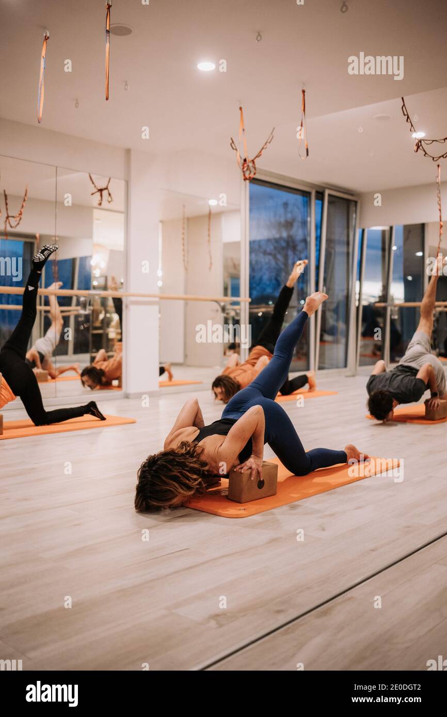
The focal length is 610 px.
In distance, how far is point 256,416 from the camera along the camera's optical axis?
2666mm

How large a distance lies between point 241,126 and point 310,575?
15.6 ft

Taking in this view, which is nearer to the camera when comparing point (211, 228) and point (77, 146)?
point (77, 146)

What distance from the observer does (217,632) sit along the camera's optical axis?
1.57 meters

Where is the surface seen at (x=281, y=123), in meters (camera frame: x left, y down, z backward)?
(-0.54, -2.20, -5.67)

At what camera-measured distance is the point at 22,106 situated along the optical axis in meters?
5.14

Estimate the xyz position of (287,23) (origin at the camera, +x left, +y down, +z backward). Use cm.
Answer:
(-39, -203, -366)

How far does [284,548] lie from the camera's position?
2203 mm

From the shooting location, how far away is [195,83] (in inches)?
182

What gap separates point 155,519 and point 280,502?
579 millimetres

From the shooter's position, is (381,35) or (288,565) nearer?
(288,565)

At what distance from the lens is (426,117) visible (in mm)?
6023

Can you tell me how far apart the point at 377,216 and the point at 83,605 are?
8.93m

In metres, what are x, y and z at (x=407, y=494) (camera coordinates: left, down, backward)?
(-0.89, 0.66, -2.91)

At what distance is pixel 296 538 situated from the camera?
2307 mm

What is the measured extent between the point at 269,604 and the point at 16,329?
132 inches

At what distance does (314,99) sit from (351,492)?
344 centimetres

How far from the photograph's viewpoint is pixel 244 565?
2029mm

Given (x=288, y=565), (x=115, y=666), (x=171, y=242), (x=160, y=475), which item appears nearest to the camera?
(x=115, y=666)

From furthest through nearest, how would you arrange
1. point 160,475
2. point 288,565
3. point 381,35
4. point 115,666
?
point 381,35 > point 160,475 > point 288,565 > point 115,666

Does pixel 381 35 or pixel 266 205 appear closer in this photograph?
pixel 381 35

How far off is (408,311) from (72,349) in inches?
219

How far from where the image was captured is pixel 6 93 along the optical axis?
15.8ft
